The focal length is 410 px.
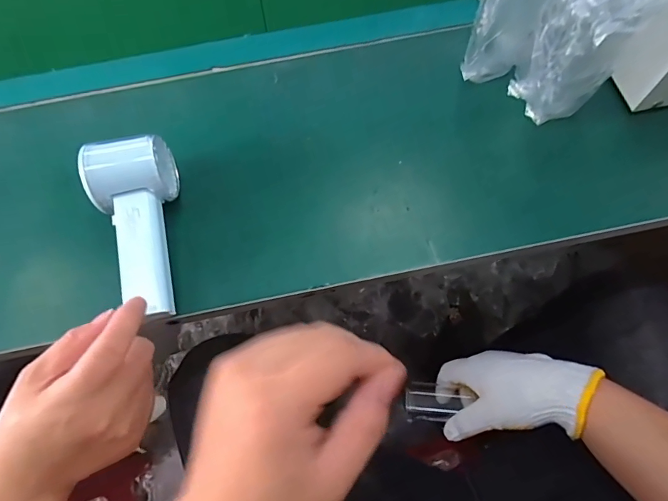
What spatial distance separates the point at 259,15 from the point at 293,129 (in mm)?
411

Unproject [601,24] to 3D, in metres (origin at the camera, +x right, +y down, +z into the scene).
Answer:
(0.182, -0.154, 0.280)

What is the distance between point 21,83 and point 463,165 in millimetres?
516

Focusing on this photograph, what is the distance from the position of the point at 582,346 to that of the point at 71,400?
529 millimetres

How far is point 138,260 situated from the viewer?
1.026 ft

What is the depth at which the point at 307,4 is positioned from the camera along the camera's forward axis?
2.330 feet

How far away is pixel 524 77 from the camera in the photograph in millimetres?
378

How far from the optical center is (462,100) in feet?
1.348

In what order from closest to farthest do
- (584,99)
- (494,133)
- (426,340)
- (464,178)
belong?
(584,99)
(494,133)
(464,178)
(426,340)

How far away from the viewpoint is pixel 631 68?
35.7 cm

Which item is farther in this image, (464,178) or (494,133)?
(464,178)

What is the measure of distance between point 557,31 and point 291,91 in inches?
10.01

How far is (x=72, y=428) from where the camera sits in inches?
9.72

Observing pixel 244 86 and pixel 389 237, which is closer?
pixel 244 86

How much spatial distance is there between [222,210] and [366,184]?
0.560ft

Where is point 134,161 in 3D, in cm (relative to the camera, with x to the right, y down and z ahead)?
(-15.3, -6.8, 31.6)

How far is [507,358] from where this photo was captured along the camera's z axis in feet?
1.435

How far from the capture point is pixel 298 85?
17.50 inches

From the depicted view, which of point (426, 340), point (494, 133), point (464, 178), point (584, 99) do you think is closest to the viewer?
point (584, 99)

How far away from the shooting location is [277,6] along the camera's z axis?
28.70 inches

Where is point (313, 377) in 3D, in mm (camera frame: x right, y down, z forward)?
(-9, 59, 191)

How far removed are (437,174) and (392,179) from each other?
51 millimetres

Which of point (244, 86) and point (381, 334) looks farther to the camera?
point (381, 334)
